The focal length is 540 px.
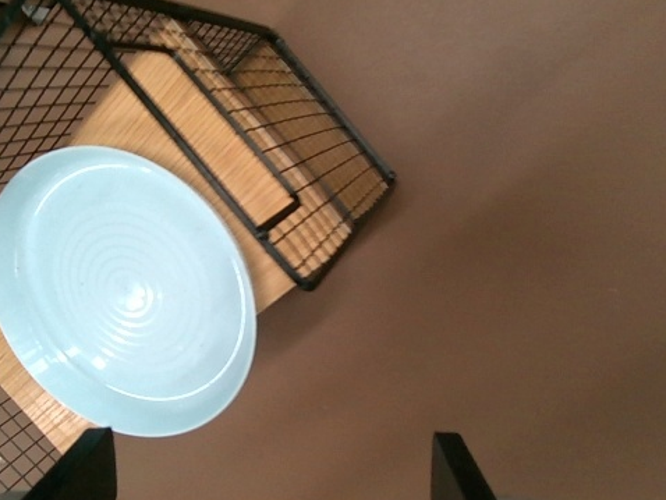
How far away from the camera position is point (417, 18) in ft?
1.311

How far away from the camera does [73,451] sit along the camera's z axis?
130 mm

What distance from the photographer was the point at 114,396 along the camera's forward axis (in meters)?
0.329

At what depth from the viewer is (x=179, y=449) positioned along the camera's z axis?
58.2cm

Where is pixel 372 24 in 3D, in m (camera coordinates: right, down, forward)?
(0.030, -0.171, 0.408)

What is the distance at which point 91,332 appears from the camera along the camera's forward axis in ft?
1.068

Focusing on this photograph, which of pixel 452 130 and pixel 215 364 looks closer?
pixel 215 364

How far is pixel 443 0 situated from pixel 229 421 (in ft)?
1.428

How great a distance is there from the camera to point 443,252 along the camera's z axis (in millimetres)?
446

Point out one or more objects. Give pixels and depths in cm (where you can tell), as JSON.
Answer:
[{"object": "pale blue plate", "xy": [120, 290], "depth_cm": 31.4}, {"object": "wooden tray", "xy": [135, 106]}]

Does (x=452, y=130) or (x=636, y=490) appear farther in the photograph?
(x=636, y=490)

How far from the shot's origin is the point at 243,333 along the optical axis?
0.953ft

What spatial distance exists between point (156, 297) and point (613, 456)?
1.305ft

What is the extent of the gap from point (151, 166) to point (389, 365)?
0.295 m

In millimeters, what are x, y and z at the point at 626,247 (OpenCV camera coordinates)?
(219, -2, 409)

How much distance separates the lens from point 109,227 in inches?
11.89

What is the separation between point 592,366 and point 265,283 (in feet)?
0.957

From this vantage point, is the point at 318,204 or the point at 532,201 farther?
the point at 532,201
